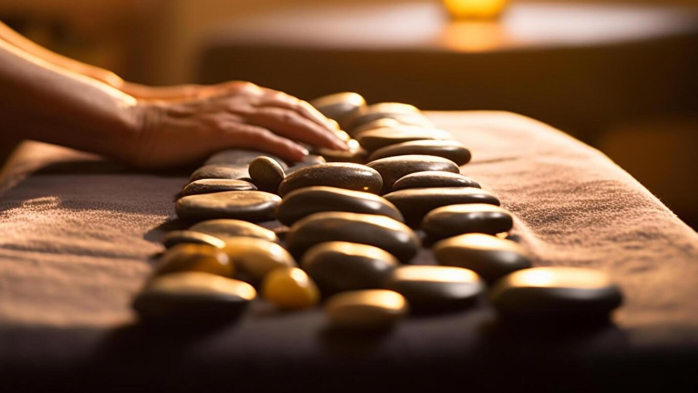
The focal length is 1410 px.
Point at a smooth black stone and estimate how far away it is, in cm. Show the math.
Pixel: (556, 294)
Edge pixels: (490, 294), (621, 294)
Size in pixels = 621 - 490 = 131 px
Real size ~ 8.5 cm
Distance = focal length * real size / size in pixels = 1410 * 8.5 / 131 = 91.5 cm
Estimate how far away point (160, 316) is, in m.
0.906
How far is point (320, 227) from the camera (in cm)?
99.2
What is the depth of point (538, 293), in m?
0.905
